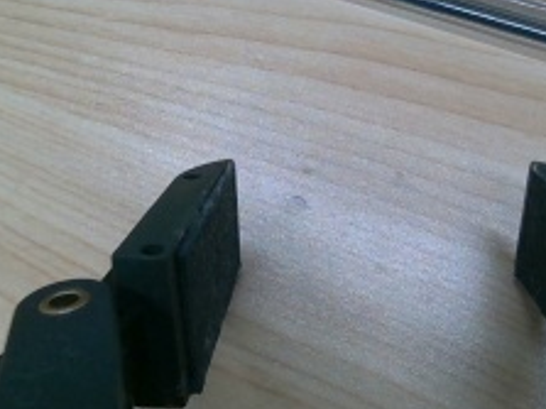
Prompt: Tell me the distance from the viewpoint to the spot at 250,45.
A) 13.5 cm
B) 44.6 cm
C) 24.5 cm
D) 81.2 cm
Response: A

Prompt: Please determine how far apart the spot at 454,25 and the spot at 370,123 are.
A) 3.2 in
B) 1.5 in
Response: B

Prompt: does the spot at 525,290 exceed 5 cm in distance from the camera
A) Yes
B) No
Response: A

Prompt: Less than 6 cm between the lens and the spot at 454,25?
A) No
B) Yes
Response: A

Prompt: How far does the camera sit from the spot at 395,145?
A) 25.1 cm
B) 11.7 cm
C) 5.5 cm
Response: B

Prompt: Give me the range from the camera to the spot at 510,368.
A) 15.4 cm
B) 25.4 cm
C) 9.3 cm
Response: C

